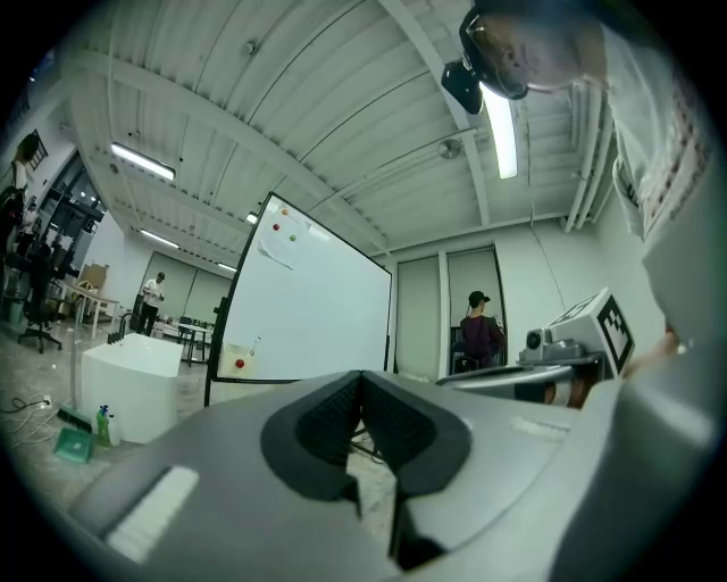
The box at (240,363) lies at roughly 50 centimeters from the camera.
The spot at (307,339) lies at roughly 82 centimeters from the camera.
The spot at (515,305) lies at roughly 171 centimeters from the camera.
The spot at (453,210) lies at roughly 210 centimeters from the camera.
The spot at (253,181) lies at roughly 188 centimeters from the camera.
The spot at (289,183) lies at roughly 194 centimeters from the camera.
